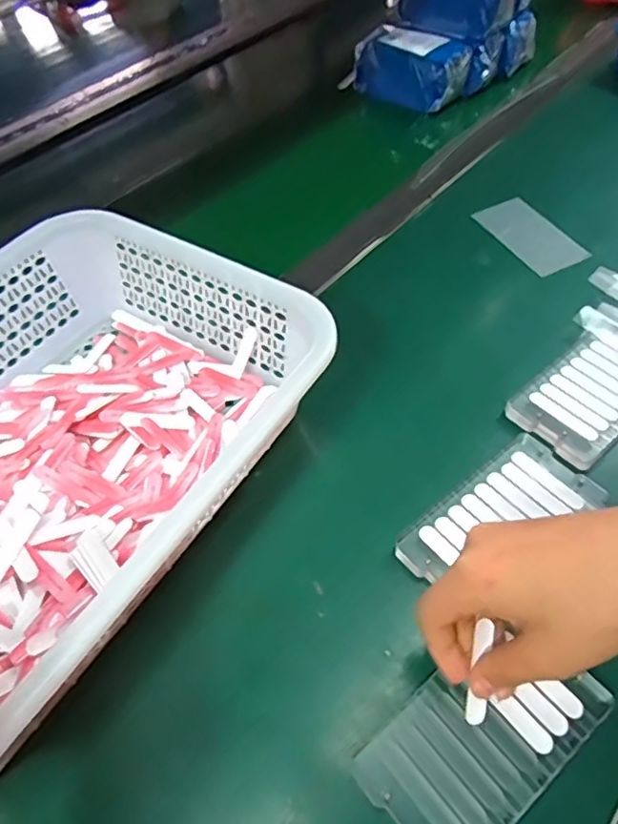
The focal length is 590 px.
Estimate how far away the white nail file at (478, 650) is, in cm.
29.6
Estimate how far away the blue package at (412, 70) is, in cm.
70.8
